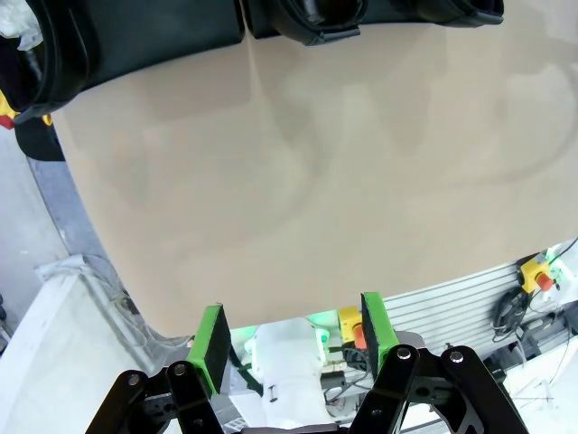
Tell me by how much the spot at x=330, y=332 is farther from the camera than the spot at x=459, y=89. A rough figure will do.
Just about 355 mm.
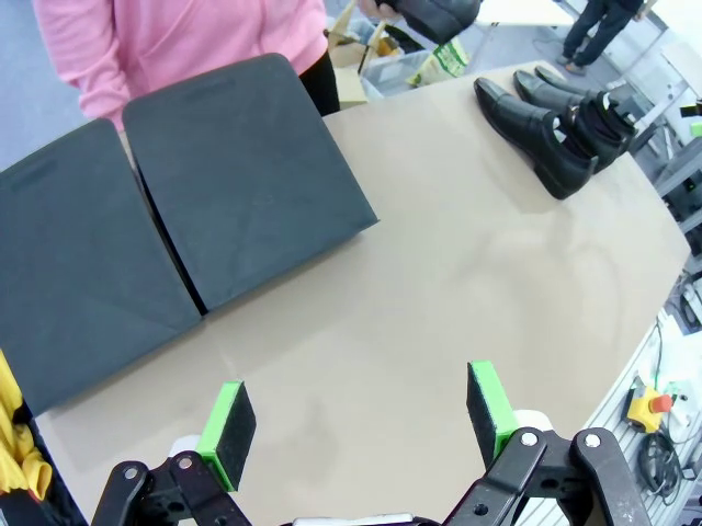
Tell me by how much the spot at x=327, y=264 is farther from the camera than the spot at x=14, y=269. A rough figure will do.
Just about 190 mm.
